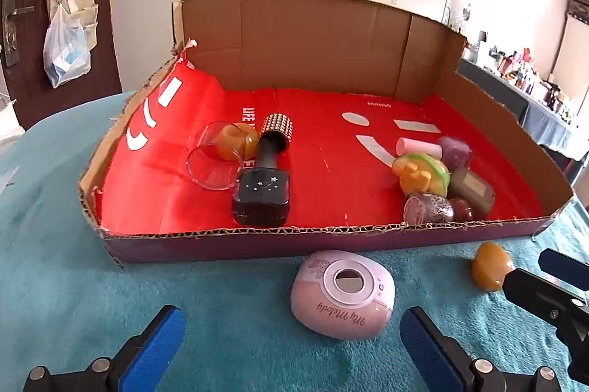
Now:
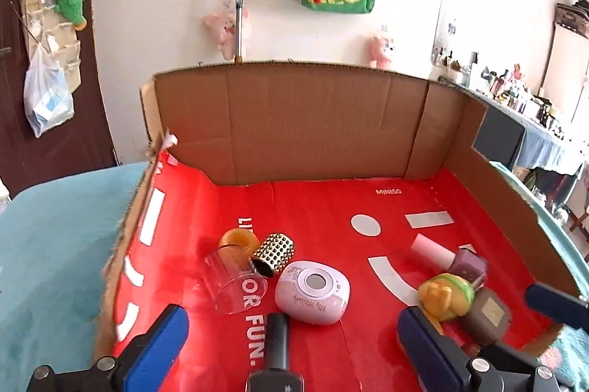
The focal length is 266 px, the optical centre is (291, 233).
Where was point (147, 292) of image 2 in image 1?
[157, 132]
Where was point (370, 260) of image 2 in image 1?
[357, 136]
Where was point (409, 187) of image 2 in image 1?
[398, 104]
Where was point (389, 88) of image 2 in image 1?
[376, 16]
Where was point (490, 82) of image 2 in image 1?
[498, 60]
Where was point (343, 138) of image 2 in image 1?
[337, 54]
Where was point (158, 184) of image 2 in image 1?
[177, 74]
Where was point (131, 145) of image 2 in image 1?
hidden
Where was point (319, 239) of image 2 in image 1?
[312, 120]
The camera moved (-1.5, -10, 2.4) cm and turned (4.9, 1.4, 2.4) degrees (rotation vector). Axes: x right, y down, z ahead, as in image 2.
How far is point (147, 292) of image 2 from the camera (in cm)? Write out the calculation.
Match in image 1: (157, 132)
Lens distortion: too large to triangulate
Estimated depth ≈ 15.9 cm
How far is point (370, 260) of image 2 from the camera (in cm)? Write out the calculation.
Match in image 1: (357, 136)
Lens distortion: too large to triangulate
Estimated depth ≈ 22.8 cm
